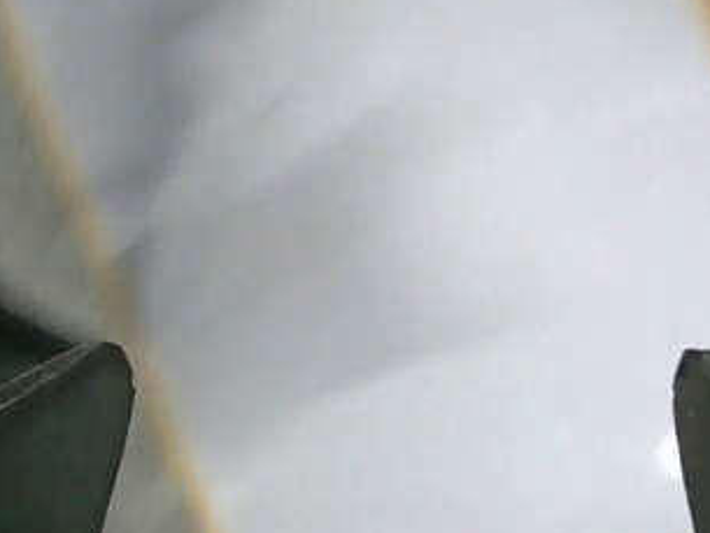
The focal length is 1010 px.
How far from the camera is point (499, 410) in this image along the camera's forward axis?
0.28 m

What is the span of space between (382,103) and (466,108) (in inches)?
1.20

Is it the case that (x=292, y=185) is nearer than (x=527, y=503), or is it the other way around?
(x=527, y=503)

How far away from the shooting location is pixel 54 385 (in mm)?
126

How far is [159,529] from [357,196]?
21.9 centimetres

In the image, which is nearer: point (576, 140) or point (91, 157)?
point (576, 140)

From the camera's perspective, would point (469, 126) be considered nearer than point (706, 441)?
No

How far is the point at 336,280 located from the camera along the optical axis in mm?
316

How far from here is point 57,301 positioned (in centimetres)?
46.1

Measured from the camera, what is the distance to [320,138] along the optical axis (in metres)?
0.30

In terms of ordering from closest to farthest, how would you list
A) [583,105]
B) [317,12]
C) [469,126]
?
[583,105] → [469,126] → [317,12]

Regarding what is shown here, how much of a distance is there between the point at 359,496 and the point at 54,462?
22.2 cm

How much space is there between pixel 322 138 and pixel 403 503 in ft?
0.38

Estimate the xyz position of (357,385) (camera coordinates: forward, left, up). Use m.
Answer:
(0.322, -0.001, -0.037)

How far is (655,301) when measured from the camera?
23.3 cm

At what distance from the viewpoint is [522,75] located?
0.799ft

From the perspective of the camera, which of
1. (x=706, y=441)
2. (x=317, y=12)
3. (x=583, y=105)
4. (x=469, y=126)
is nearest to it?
(x=706, y=441)

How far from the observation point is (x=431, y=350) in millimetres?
292

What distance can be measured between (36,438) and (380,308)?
0.19 meters

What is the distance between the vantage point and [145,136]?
373mm

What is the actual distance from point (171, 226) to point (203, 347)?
46mm

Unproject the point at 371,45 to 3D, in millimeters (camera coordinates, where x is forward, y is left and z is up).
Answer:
(278, -5, 61)

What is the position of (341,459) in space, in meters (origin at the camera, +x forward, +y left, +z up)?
(0.338, 0.004, -0.064)
